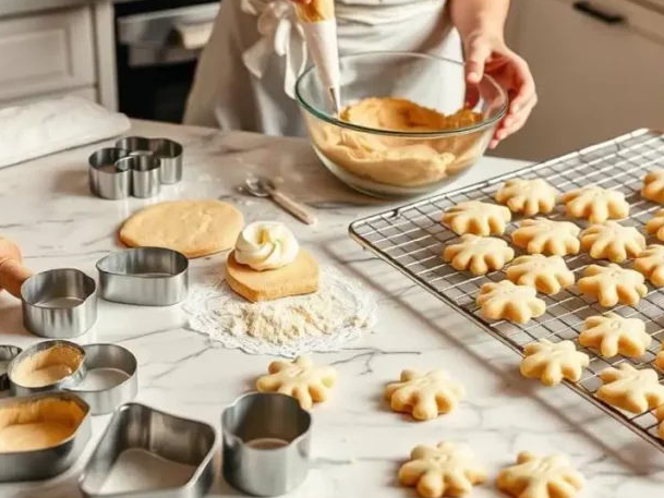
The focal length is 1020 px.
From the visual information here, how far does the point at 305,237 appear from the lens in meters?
1.23

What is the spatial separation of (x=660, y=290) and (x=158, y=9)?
51.5 inches

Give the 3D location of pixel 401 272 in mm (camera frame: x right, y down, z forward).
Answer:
(79, 27, 1153)

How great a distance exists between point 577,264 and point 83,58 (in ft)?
4.04

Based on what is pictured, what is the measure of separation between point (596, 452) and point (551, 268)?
26cm

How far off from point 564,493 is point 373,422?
183 mm

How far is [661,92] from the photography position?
208 centimetres

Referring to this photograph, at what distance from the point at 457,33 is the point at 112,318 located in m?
0.82

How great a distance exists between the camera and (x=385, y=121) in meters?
1.38

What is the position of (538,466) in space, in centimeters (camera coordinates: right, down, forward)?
(18, 19, 88)

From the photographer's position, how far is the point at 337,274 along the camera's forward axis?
1.15 metres

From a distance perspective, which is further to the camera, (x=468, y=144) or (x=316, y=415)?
(x=468, y=144)

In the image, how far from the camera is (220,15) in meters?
1.70

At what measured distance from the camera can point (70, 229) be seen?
121 centimetres

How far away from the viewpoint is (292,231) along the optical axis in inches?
48.6

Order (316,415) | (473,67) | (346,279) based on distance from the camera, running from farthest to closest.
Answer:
(473,67) → (346,279) → (316,415)

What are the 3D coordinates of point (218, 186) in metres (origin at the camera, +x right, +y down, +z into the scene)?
(-0.15, -0.08, 1.32)

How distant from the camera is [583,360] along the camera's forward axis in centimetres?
100

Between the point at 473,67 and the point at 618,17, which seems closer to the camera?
the point at 473,67

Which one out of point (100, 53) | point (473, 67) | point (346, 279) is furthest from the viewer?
point (100, 53)

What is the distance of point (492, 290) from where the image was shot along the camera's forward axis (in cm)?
110

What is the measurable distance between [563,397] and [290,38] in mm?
739

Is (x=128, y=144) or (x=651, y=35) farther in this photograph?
(x=651, y=35)
